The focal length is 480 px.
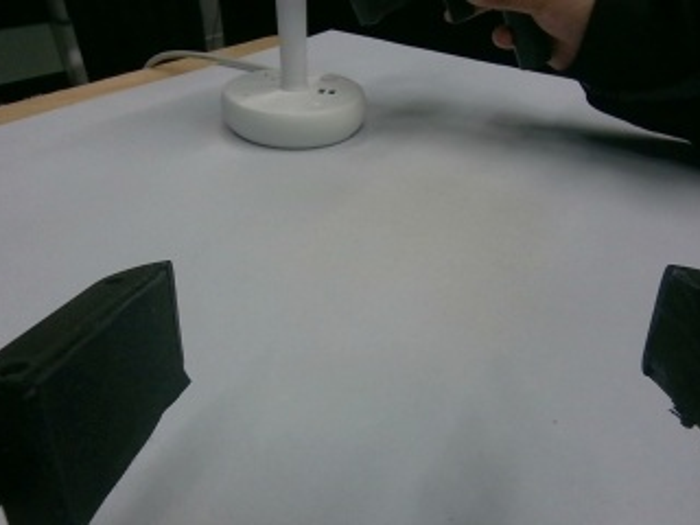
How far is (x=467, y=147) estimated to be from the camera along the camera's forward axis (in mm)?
385

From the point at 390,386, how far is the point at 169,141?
27.7 cm

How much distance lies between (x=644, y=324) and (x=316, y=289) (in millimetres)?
164

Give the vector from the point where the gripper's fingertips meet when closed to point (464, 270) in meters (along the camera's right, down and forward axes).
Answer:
(0.049, -0.003, 0.144)

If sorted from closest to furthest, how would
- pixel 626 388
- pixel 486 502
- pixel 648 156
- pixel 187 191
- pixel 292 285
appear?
pixel 486 502 → pixel 626 388 → pixel 292 285 → pixel 187 191 → pixel 648 156

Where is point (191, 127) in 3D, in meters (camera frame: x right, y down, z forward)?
(-0.130, -0.110, 0.394)

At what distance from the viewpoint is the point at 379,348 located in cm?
21.1

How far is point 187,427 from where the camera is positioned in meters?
0.18

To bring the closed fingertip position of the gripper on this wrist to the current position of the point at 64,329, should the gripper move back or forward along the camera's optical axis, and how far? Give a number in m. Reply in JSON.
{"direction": "back", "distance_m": 0.043}

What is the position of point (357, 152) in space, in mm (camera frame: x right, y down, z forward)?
(6, -86, 370)

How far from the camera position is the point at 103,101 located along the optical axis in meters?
0.43

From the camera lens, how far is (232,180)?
327 millimetres

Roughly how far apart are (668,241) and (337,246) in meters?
0.21

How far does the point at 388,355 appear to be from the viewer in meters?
0.21

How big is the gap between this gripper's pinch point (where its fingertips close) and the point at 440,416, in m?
0.09

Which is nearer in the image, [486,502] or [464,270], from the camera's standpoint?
[486,502]

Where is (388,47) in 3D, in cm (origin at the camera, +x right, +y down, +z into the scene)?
(5.1, -28.7, 62.9)

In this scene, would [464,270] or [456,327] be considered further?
[464,270]

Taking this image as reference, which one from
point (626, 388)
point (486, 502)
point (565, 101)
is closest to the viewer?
point (486, 502)

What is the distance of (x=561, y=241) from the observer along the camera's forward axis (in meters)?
0.28

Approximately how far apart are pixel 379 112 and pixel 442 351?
28.9 cm

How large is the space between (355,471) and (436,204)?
193 millimetres

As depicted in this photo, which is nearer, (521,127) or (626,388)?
(626,388)

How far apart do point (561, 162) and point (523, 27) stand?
4.19 inches

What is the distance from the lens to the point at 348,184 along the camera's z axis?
0.33 metres

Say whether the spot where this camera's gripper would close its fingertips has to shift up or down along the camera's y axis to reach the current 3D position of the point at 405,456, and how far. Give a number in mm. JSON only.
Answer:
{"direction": "down", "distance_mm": 62}

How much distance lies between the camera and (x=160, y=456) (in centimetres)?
16.8
